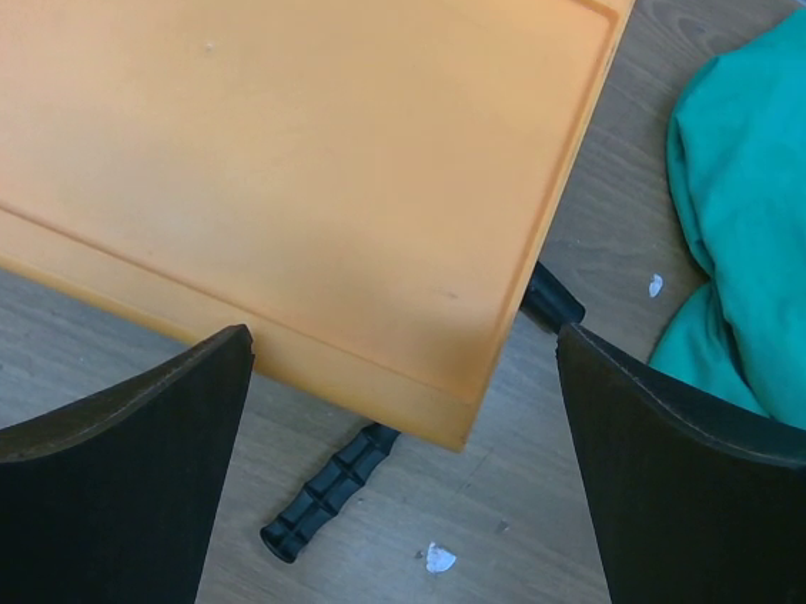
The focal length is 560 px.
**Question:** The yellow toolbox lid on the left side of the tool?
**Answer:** Yes.

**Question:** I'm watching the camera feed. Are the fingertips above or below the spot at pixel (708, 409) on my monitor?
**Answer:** Above.

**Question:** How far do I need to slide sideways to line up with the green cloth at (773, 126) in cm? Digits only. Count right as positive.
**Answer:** +19.4

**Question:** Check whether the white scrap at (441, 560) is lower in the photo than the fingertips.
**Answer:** Yes.

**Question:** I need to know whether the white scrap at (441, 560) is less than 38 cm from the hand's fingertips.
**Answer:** Yes.

